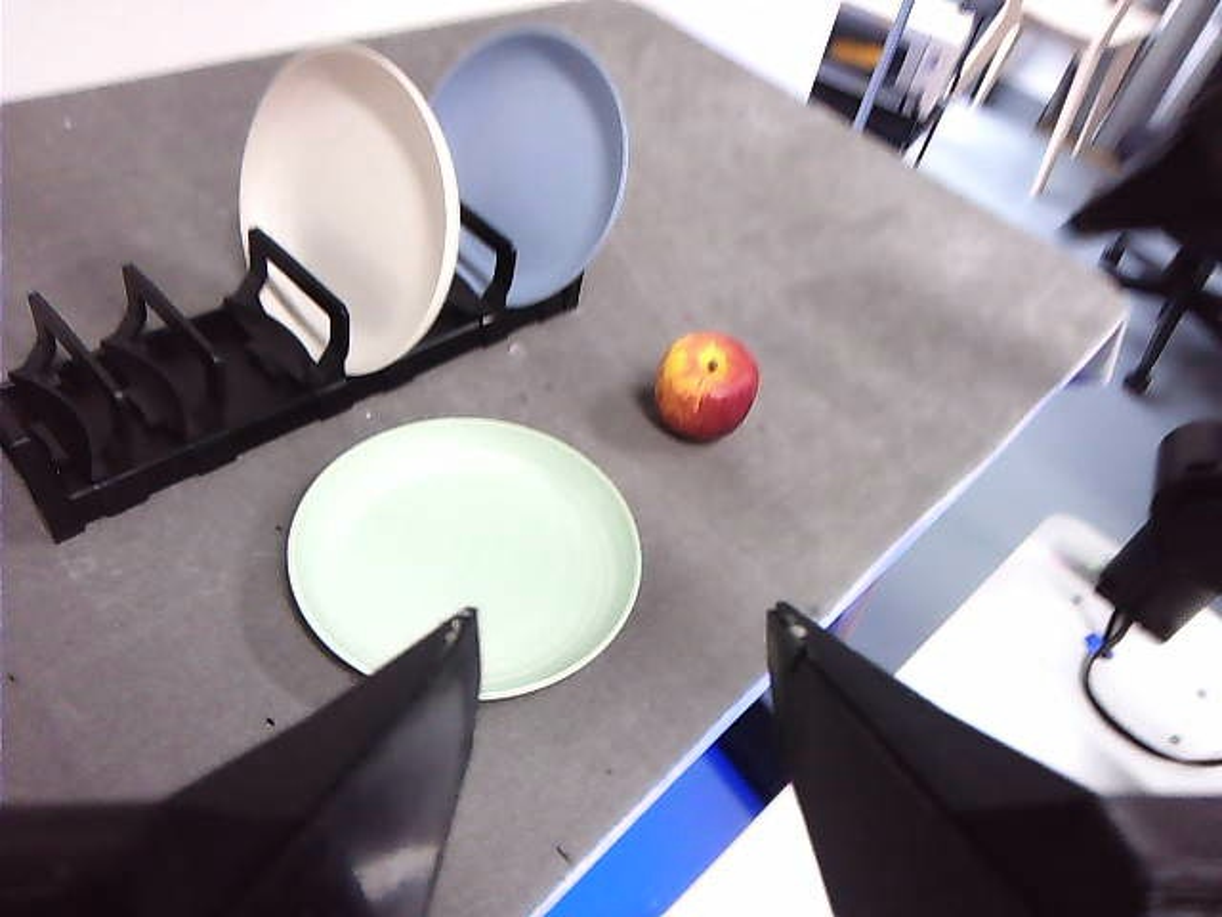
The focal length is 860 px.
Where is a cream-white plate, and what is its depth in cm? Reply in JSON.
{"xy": [348, 201], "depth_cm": 58.6}
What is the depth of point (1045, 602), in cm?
60.2
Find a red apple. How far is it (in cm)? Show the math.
Pixel: (707, 384)
Edges: (680, 436), (729, 337)
Apparent size = √((729 - 680)² + (436 - 337)²) = 110 px
Real size ≈ 7.9 cm
Distance from the camera = focal length × real size / apparent size = 860 × 7.9 / 110 = 61.8 cm
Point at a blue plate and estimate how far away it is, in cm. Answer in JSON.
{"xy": [535, 153], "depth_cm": 65.9}
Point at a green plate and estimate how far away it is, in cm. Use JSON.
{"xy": [466, 553], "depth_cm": 52.2}
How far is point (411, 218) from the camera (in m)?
0.552
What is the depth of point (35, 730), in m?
0.408
